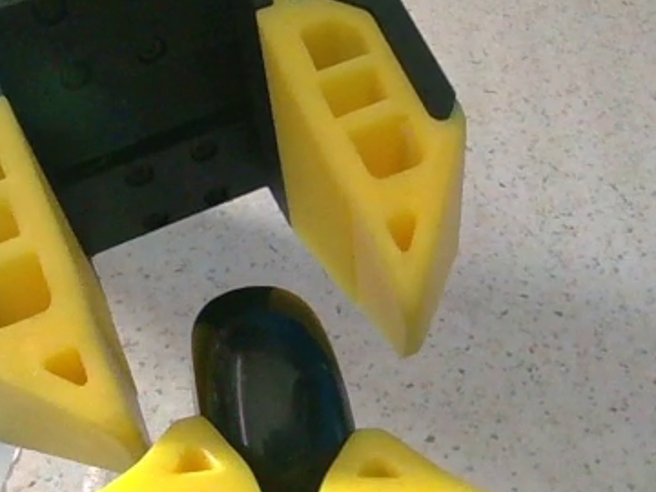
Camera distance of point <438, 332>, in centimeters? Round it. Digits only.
37

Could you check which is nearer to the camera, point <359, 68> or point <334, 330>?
point <359, 68>

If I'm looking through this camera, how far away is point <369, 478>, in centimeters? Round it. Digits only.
8

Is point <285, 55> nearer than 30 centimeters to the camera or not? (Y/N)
Y

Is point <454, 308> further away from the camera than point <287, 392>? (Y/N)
Y

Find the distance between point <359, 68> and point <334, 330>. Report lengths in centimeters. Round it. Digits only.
26

